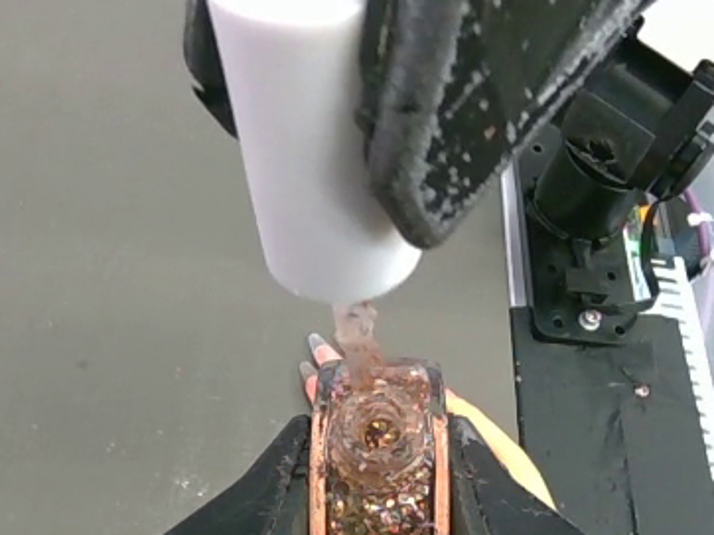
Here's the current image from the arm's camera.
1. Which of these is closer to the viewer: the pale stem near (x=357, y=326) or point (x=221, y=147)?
Going with the pale stem near (x=357, y=326).
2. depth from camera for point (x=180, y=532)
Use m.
0.090 m or so.
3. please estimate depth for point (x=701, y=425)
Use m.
Its depth is about 0.446 m.
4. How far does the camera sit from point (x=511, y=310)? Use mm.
Roughly 471 mm from the viewpoint.
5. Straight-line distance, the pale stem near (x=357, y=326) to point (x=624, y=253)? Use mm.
Close to 444 mm.
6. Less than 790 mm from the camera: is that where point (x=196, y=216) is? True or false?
True.
